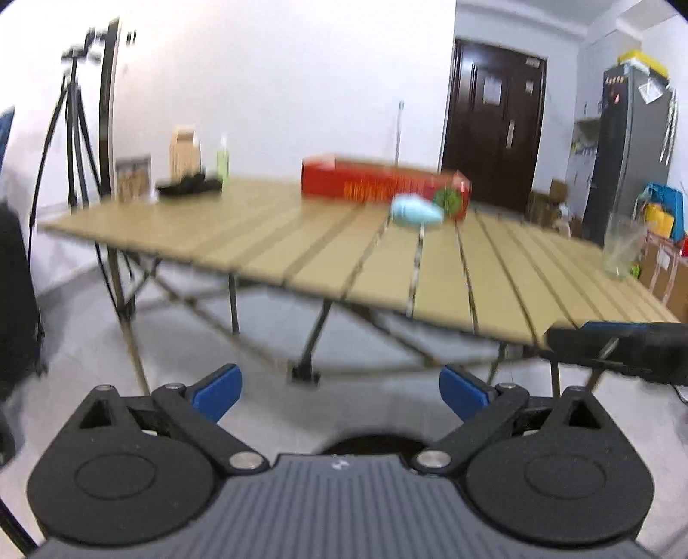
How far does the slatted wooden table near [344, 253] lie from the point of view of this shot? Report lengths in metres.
Looks like 0.37 metres.
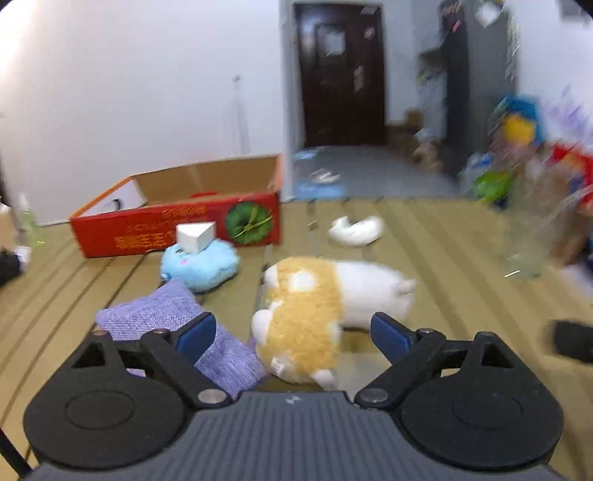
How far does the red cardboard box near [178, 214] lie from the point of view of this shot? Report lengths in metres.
Looks like 0.33 metres.
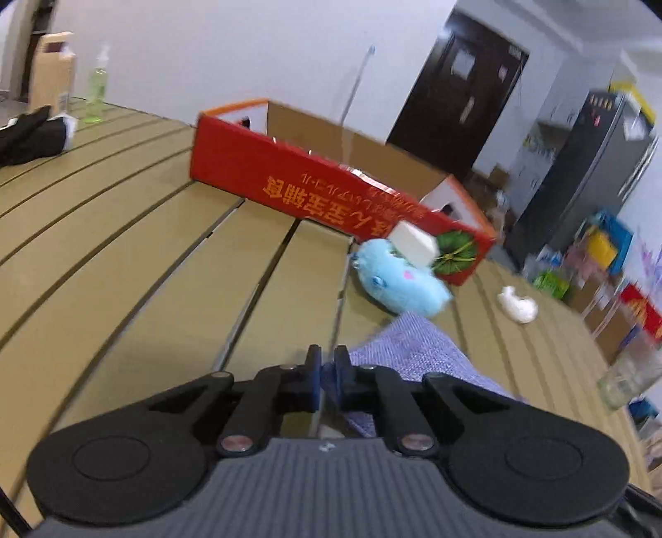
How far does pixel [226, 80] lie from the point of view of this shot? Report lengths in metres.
Looks like 1.29 metres.
